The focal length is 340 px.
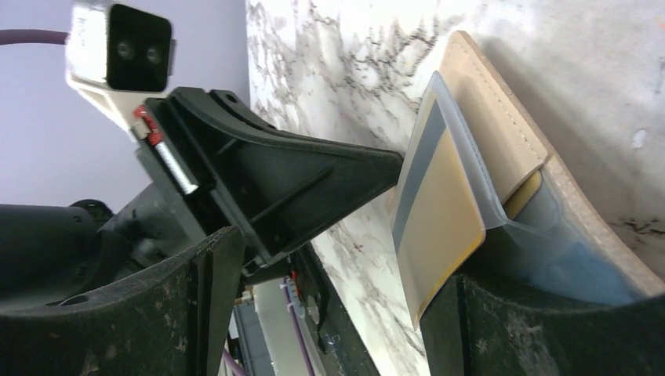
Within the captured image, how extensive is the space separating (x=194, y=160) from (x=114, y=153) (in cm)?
47.3

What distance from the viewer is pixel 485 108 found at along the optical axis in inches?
4.00

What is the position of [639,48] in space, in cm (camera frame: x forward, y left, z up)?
(7.8, -7.1, 3.3)

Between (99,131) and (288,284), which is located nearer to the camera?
(288,284)

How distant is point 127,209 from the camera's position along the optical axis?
19.6 cm

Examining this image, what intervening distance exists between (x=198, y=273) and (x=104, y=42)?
0.440ft

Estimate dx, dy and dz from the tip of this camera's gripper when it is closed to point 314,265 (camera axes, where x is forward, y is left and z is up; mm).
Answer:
(206, 16, -60)

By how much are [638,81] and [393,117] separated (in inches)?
4.17

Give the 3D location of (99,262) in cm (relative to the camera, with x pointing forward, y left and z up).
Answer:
(18.2, 12.7, -3.9)

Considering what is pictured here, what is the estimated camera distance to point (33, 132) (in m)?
0.485

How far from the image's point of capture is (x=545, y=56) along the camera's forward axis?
98mm

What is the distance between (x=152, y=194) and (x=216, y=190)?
0.044 meters

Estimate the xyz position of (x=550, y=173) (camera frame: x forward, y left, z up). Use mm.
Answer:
(81, -52, 4)

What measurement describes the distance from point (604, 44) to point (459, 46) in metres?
0.043

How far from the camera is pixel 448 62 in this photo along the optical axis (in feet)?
0.401

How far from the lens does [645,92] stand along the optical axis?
7.8cm

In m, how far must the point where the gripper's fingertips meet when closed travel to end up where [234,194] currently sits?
0.052

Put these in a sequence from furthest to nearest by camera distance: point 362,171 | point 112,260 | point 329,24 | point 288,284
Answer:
point 288,284, point 329,24, point 112,260, point 362,171

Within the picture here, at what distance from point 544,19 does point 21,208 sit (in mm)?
232

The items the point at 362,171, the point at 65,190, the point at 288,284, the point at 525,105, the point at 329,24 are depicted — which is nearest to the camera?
the point at 525,105

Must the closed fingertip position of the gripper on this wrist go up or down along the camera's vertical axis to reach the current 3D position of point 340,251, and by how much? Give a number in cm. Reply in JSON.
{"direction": "down", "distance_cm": 3.2}

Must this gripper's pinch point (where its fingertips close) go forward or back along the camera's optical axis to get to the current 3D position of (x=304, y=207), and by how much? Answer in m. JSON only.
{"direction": "forward", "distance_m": 0.026}

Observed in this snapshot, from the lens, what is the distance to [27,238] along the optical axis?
0.156 meters

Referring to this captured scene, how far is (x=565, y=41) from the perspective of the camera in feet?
0.304

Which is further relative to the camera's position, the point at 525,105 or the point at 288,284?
the point at 288,284

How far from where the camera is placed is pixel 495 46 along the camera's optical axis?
113 mm
